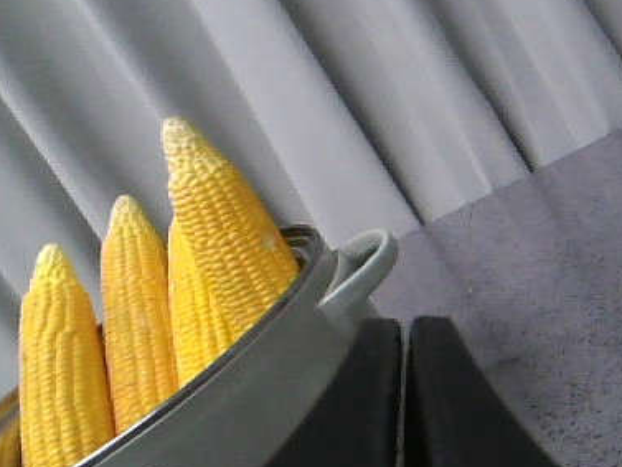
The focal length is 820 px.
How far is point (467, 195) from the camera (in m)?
0.829
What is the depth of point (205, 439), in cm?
33.1
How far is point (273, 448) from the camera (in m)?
0.344
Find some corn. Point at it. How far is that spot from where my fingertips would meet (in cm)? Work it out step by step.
Where the fingertips would meet: at (407, 380), depth ≈ 12.0 cm
Corn: at (139, 357), depth ≈ 47.2 cm
Ahead = object depth − fingertip depth = 47.2 − 12.0 = 35.2 cm
Right of the fingertips ≈ -15.3 cm
Down from the fingertips ≈ 7.4 cm
Total distance = √(ahead² + right² + down²) = √(35.2² + (-15.3)² + 7.4²) = 39.1 cm
